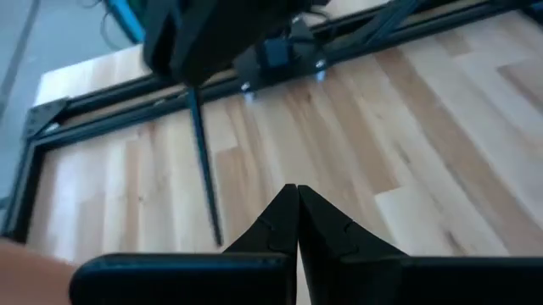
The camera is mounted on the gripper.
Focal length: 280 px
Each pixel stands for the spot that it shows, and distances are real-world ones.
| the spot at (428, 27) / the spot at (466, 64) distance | 7.6 cm |
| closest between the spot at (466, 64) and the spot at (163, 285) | The spot at (163, 285) |
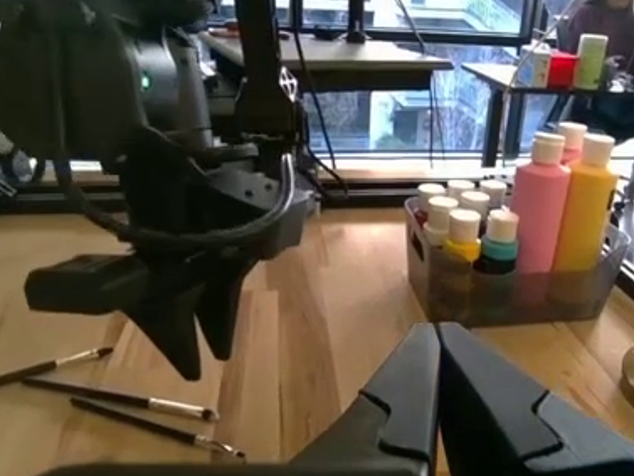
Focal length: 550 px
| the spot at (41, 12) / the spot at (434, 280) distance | 35.1 cm |
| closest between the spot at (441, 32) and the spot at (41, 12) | The spot at (41, 12) |
